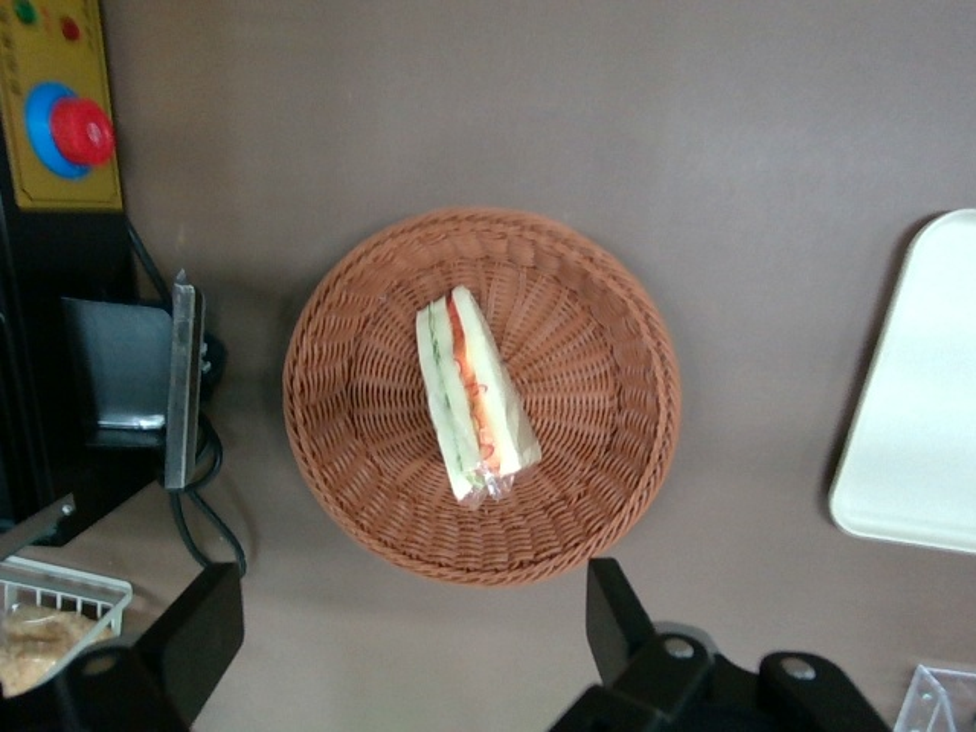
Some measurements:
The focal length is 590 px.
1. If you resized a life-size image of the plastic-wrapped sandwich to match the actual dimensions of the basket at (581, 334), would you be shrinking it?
no
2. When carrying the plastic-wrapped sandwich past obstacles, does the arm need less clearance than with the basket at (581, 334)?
yes
